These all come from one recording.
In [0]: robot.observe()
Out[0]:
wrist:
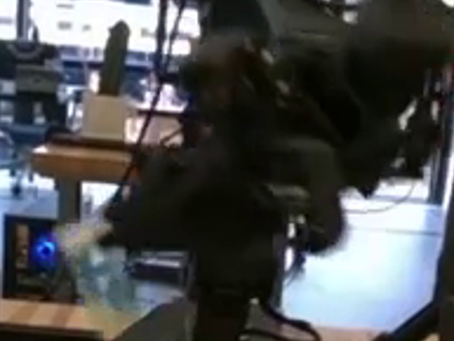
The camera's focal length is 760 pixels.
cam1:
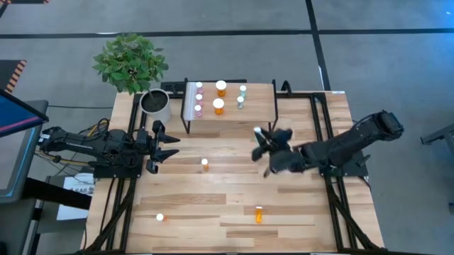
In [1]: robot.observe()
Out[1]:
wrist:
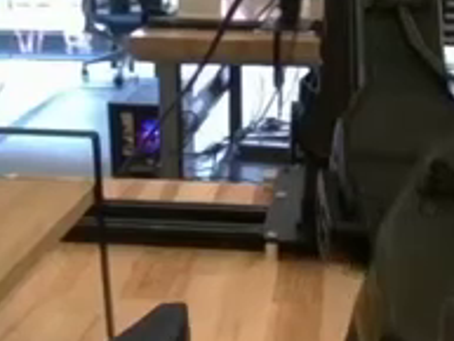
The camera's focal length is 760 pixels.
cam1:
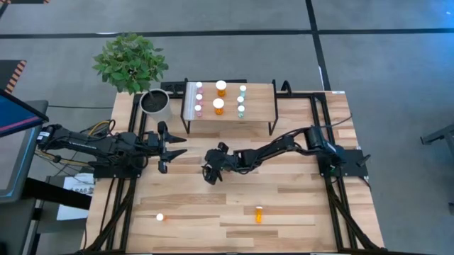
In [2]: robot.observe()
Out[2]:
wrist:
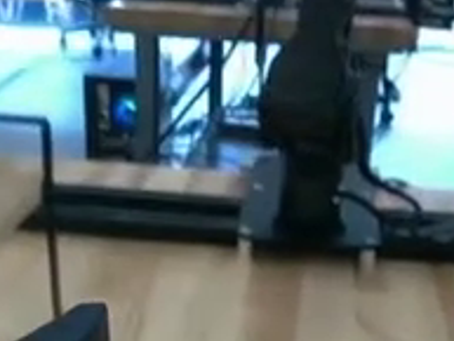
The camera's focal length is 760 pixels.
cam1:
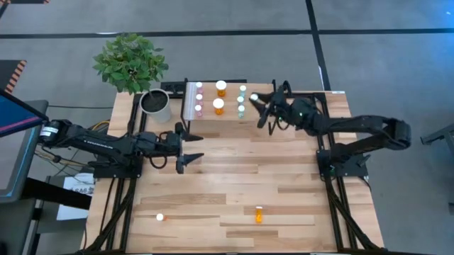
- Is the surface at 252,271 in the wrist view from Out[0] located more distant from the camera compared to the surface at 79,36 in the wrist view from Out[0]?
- No
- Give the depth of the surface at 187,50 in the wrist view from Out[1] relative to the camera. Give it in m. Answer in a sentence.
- Relative to the camera, the surface at 187,50 in the wrist view from Out[1] sits at a depth of 1.94 m.
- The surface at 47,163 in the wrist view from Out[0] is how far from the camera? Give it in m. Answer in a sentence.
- The camera depth at the surface at 47,163 in the wrist view from Out[0] is 1.99 m.
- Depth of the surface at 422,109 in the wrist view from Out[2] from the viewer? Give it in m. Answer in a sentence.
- From where the picture was taken, the surface at 422,109 in the wrist view from Out[2] is about 3.75 m away.
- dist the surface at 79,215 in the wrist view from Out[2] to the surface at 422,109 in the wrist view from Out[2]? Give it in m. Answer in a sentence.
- The surface at 422,109 in the wrist view from Out[2] lies at a distance from the surface at 79,215 in the wrist view from Out[2] of about 3.26 m.
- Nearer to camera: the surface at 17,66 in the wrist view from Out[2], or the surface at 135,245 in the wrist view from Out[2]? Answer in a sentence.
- Weighing the surface at 17,66 in the wrist view from Out[2] against the surface at 135,245 in the wrist view from Out[2] for camera distance, the nearer is the surface at 135,245 in the wrist view from Out[2].
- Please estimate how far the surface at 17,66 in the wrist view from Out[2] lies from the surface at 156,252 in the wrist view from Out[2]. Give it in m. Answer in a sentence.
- The direct distance between the surface at 17,66 in the wrist view from Out[2] and the surface at 156,252 in the wrist view from Out[2] works out to 3.41 m.
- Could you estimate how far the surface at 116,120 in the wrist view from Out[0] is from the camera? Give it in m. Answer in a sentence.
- From the lens, the surface at 116,120 in the wrist view from Out[0] is about 2.21 m away.
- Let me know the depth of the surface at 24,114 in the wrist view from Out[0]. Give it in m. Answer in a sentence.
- From the lens, the surface at 24,114 in the wrist view from Out[0] is about 3.77 m away.
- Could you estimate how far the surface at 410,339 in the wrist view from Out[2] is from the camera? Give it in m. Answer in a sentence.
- The surface at 410,339 in the wrist view from Out[2] sits 0.55 m from the camera.
